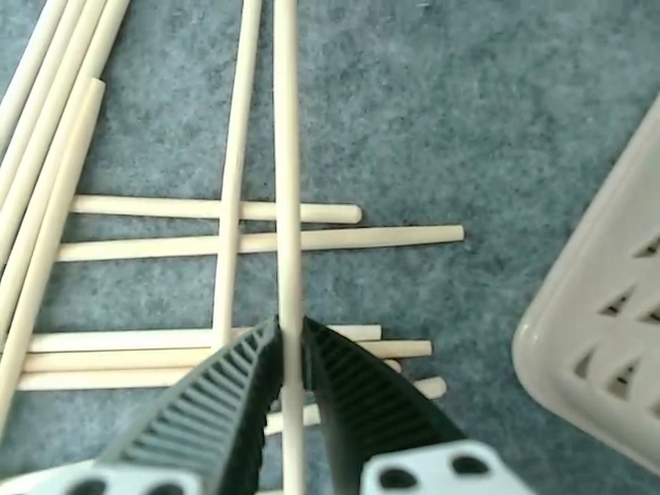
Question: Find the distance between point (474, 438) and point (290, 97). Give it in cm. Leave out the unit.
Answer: 11.1

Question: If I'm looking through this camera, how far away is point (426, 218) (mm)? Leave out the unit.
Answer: 142

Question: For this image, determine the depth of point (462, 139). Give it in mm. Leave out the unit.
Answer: 143

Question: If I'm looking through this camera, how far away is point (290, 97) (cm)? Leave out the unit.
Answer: 12.5

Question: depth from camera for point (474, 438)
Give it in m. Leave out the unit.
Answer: 0.138

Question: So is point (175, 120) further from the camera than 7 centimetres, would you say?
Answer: Yes.

